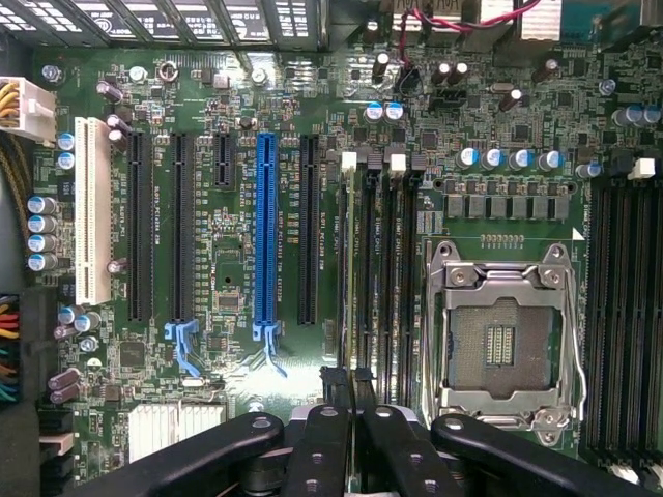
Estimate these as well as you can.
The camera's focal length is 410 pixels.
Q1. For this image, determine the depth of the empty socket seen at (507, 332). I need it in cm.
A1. I'd say 20.2 cm.

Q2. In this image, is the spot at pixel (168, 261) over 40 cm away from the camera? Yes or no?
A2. No

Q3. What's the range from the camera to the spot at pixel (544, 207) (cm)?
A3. Roughly 19.6 cm.

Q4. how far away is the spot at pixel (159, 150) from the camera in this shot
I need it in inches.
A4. Estimated at 7.8 in.

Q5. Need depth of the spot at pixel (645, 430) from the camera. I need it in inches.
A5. Roughly 8.1 in from the viewpoint.

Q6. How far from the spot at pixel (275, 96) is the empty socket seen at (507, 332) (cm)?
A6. About 16.3 cm, straight-line.

